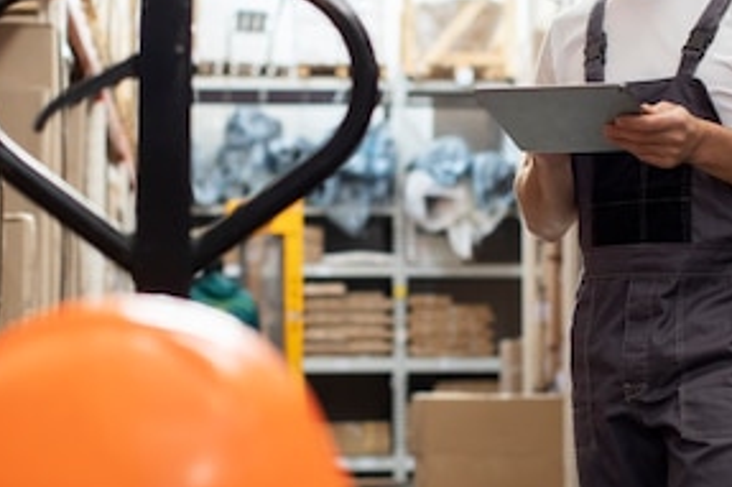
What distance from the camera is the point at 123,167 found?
1388 cm

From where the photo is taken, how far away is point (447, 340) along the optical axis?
638 inches

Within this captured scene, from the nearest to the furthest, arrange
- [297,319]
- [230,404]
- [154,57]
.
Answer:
[230,404] < [154,57] < [297,319]

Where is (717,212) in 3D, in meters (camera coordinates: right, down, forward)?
(0.59, -0.05, 3.04)

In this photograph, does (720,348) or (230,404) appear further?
(720,348)

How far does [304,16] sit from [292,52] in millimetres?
340

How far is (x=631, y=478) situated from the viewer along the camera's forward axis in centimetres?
305

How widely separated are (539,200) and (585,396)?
40cm

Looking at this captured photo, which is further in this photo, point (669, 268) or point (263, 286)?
point (263, 286)

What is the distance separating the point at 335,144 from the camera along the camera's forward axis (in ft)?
6.50

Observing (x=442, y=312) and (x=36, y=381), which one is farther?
(x=442, y=312)

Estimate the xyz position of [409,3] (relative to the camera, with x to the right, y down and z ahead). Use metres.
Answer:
(0.38, -2.11, 16.17)

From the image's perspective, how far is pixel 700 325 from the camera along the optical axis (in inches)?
117

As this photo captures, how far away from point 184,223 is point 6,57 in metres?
5.34

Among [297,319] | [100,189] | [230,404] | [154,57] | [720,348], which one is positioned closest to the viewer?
[230,404]

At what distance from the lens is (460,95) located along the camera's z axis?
55.8 ft

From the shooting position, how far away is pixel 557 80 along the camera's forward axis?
3.39 meters

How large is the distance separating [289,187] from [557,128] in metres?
1.10

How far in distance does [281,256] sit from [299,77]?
5.51 ft

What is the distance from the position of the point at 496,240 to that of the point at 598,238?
13929 millimetres

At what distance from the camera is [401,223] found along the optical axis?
16260 millimetres

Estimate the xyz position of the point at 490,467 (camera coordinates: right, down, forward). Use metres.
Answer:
(0.73, 1.30, 10.67)

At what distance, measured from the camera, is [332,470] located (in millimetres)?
1235
